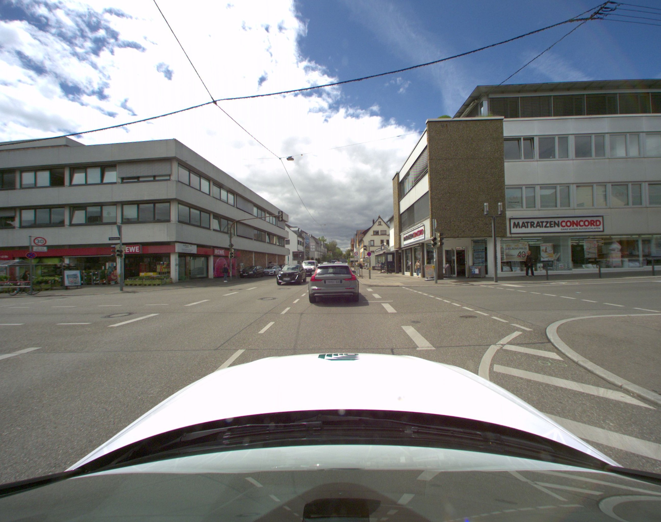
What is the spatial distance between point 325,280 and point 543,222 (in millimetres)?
16949

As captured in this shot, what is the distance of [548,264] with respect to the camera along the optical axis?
58.8 feet

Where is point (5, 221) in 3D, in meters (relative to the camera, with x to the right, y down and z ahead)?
(-31.66, -3.57, 23.75)

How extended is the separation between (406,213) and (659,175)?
55.0 ft

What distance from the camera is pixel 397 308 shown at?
7.73 meters

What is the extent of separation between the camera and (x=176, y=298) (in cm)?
1173

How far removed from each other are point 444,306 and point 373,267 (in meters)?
40.6

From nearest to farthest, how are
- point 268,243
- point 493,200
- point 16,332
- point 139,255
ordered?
point 16,332, point 493,200, point 139,255, point 268,243

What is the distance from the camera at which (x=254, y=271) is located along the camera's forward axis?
28.8m

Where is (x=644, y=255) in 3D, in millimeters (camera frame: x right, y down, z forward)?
(22586, -273, 18054)

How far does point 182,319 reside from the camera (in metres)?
6.79

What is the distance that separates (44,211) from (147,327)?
3095 centimetres

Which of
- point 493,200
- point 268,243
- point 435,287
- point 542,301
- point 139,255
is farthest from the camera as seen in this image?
point 268,243

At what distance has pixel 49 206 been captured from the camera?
74.8 feet

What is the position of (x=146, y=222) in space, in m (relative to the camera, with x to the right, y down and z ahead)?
(-16.75, -3.22, 21.92)

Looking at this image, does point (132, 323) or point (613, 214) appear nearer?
point (132, 323)

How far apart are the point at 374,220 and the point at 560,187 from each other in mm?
57473

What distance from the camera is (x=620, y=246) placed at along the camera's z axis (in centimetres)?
1703

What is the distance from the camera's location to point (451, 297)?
30.0 ft

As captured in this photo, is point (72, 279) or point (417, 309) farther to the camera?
point (72, 279)

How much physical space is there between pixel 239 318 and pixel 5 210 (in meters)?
33.6

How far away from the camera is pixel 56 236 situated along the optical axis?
22.2m
